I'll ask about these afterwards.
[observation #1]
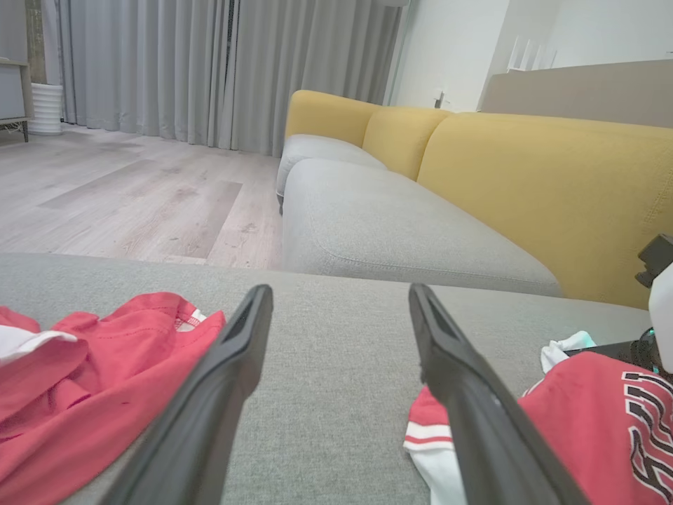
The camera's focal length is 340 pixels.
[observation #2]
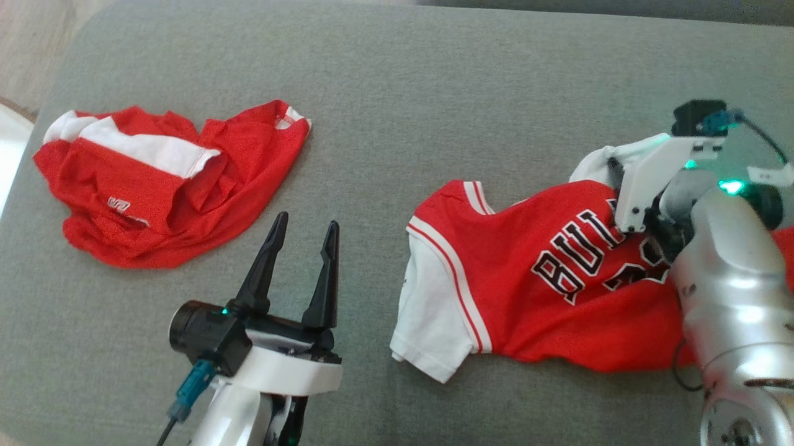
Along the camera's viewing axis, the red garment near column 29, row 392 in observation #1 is 0.169 m out.
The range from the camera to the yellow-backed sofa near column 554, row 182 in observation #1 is 0.841 m.
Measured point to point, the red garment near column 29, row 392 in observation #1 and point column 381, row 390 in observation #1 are 0.208 m apart.
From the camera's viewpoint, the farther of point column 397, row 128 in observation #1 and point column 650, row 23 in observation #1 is point column 397, row 128 in observation #1.
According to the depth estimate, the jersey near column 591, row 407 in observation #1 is 0.206 m from the camera.
